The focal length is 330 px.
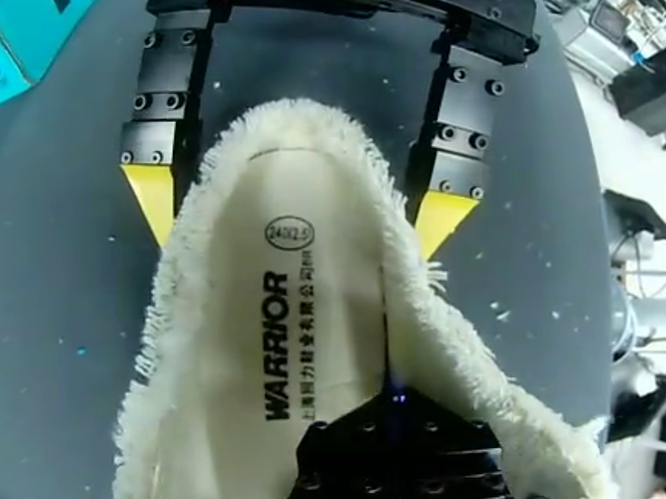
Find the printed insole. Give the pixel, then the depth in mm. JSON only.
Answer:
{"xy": [289, 364], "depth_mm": 101}

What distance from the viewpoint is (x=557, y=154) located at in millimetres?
177

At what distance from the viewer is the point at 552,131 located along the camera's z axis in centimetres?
18.1

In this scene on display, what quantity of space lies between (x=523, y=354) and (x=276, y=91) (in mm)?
187

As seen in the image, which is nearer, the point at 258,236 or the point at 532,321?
the point at 258,236

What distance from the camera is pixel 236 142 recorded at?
102mm

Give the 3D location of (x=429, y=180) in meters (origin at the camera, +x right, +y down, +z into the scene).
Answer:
(0.031, -0.023, 0.103)

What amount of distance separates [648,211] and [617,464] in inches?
56.61

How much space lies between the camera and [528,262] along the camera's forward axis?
0.15 m

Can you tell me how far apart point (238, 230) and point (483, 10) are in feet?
0.35

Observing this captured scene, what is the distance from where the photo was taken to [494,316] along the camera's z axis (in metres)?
0.14

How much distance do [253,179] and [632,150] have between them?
7.738ft

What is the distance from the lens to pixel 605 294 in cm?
16.6

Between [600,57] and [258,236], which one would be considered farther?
[600,57]

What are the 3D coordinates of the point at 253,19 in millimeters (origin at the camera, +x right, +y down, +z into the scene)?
(-55, -137, 156)

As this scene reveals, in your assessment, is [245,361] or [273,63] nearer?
[245,361]

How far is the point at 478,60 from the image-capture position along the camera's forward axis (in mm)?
89

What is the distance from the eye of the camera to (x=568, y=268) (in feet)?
0.53
